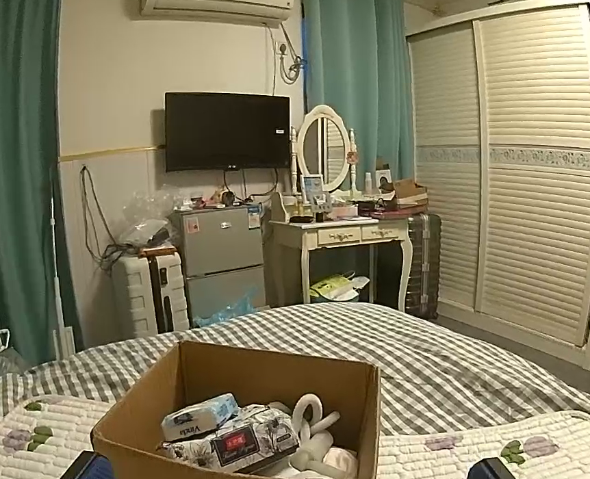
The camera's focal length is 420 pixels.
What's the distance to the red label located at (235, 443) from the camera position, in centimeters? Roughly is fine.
31 cm
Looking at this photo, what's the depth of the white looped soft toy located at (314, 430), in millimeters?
386 mm
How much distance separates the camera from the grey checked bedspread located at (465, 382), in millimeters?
522 mm
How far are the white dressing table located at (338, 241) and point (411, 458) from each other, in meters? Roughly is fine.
1.82 m
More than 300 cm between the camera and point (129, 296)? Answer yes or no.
no
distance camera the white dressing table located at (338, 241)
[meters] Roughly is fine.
2.21 m
